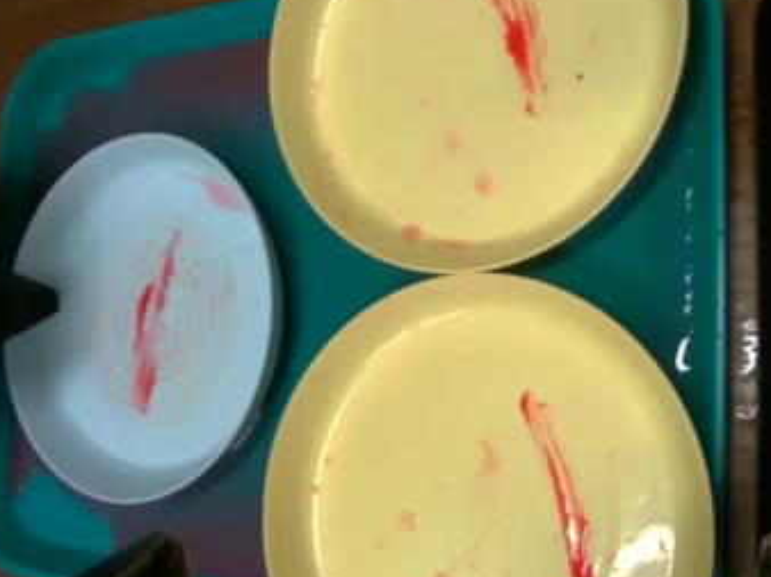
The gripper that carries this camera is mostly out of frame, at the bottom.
How big is the sideways gap from the hand to the white plate at (138,372), and which way? Round it.
left by 18 centimeters

State the distance between the gripper fingertips and the tray at (163,74). Round it.
39 centimeters

Measured only along the gripper's pointing direction, how far away from the fingertips is the white plate at (138,372)? Round it.
27 centimeters

